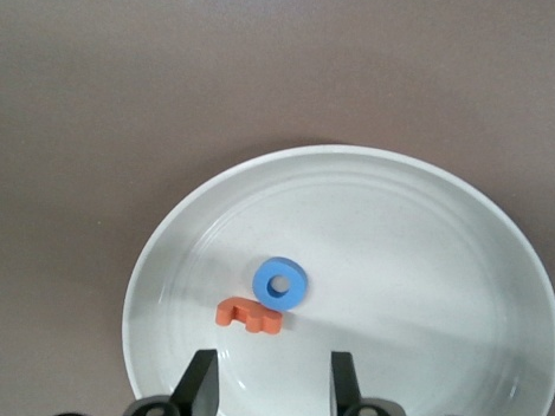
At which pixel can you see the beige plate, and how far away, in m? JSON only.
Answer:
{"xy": [492, 281], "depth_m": 0.199}

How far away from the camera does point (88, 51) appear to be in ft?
0.700

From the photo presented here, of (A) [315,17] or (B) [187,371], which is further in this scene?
(A) [315,17]

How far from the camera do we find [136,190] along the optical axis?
227 millimetres

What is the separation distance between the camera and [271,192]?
20.8 centimetres

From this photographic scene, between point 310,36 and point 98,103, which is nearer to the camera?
point 310,36

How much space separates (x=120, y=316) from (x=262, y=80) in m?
0.144

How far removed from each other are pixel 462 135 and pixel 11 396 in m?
0.286

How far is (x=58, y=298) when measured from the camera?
0.251m

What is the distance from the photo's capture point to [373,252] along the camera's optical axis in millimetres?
212

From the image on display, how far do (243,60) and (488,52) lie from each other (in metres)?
0.104

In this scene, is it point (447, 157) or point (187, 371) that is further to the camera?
point (447, 157)

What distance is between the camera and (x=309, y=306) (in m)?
0.225

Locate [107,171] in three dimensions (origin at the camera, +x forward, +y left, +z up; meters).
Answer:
(0.227, 0.082, 0.017)

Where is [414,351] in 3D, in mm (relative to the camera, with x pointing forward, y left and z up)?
(222, -68, -71)

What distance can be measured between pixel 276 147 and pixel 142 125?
6.4 centimetres

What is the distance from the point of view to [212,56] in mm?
205

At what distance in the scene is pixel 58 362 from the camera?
0.859 feet
